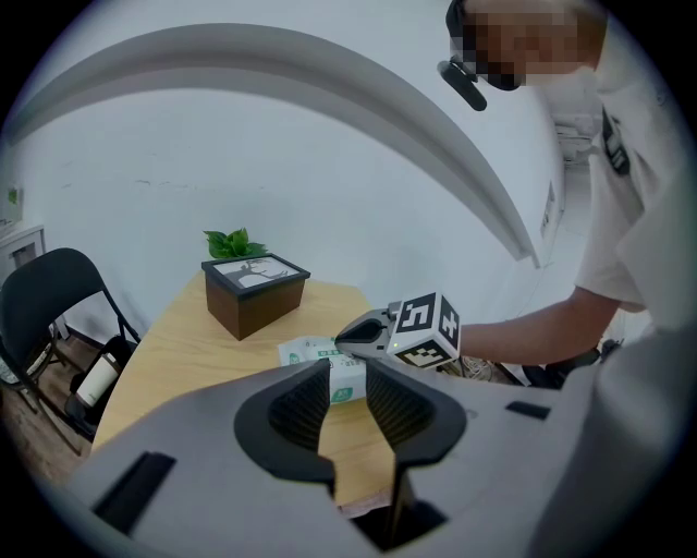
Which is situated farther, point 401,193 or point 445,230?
point 445,230

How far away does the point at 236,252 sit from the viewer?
45.1cm

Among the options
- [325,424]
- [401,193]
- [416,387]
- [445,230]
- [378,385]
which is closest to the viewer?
[416,387]

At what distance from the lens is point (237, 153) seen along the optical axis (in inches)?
15.07

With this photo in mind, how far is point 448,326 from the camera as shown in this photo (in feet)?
0.565

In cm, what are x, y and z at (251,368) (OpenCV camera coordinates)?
(-17.1, 15.6, 24.0)

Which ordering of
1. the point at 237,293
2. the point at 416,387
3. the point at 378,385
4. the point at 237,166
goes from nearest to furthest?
the point at 416,387 < the point at 378,385 < the point at 237,293 < the point at 237,166

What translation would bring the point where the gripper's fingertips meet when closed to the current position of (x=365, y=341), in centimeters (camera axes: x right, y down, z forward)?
(1.7, 4.7, 14.4)

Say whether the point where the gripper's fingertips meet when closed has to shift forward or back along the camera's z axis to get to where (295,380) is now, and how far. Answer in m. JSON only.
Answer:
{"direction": "back", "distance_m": 0.033}

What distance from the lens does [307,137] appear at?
0.431m

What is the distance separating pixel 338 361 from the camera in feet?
0.897

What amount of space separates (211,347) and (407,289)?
0.836 metres

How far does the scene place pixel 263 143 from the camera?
39.6 cm

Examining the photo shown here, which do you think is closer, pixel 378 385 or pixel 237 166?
pixel 378 385

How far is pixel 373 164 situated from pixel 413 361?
63.2 cm

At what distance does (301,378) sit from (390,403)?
0.164 ft

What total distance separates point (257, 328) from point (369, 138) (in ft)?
2.271

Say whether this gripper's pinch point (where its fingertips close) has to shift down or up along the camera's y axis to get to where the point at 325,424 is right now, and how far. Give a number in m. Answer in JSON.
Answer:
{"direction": "down", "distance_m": 0.165}

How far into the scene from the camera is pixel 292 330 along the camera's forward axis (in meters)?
0.364

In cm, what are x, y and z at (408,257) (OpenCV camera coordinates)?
(28.7, -10.4, 76.5)

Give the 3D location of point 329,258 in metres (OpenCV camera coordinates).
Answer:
(-0.079, -0.080, 0.639)

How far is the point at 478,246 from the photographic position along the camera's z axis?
93.5cm

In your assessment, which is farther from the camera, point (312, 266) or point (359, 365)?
point (312, 266)

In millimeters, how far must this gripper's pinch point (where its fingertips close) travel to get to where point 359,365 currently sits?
198

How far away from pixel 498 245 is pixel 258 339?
1601 mm

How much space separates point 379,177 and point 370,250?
29.2 centimetres

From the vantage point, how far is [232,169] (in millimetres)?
399
